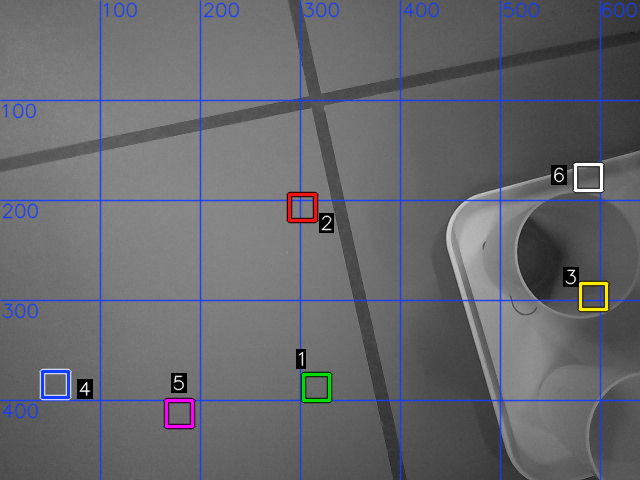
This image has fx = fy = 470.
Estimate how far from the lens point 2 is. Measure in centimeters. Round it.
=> 37 centimetres
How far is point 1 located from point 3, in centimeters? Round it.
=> 21 centimetres
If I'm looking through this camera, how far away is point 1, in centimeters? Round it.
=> 36 centimetres
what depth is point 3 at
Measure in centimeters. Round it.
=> 31 centimetres
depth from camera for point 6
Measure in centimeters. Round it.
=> 37 centimetres
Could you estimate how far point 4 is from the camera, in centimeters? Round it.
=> 35 centimetres
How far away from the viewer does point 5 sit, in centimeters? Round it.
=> 35 centimetres
